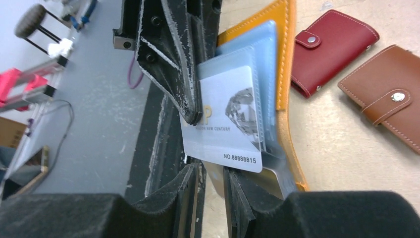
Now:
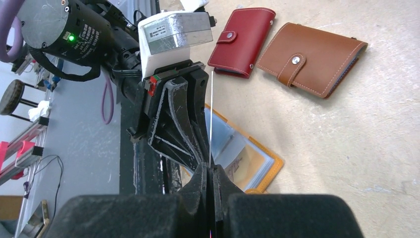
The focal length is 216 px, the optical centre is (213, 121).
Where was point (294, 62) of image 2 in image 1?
[395, 98]
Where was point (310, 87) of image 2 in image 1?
[407, 136]
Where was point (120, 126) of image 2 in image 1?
[147, 95]
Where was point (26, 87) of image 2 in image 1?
[48, 16]
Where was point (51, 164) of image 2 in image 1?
[61, 110]
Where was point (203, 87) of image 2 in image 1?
moved
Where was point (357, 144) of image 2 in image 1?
out of view
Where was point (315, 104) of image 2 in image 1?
[402, 156]
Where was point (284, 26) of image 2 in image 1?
[387, 48]
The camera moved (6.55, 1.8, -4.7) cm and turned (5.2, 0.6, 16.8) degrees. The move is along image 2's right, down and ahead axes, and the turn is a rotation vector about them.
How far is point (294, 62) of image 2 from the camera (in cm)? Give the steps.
In image 1: (395, 98)
Lens distortion: small
Corrected for the turn = (395, 98) rotated by (-5.2, -0.6, -16.8) degrees = (377, 68)
Parallax in x = 377 - 294 = 83 px
Pixels from centre = 377 - 213 = 164 px
Depth = (focal length × move right - pixels from centre × move ahead) / parallax = (216 × 6.55 - 164 × (-4.7)) / 83 = (1414.8 - (-770.8)) / 83 = 2185.6 / 83 = 26.3 cm
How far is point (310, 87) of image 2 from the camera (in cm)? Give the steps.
In image 1: (407, 136)
Lens distortion: small
Corrected for the turn = (407, 136) rotated by (-5.2, -0.6, -16.8) degrees = (402, 99)
Parallax in x = 402 - 310 = 92 px
Pixels from centre = 402 - 213 = 189 px
Depth = (focal length × move right - pixels from centre × move ahead) / parallax = (216 × 6.55 - 189 × (-4.7)) / 92 = (1414.8 - (-888.3)) / 92 = 2303.1 / 92 = 25.0 cm
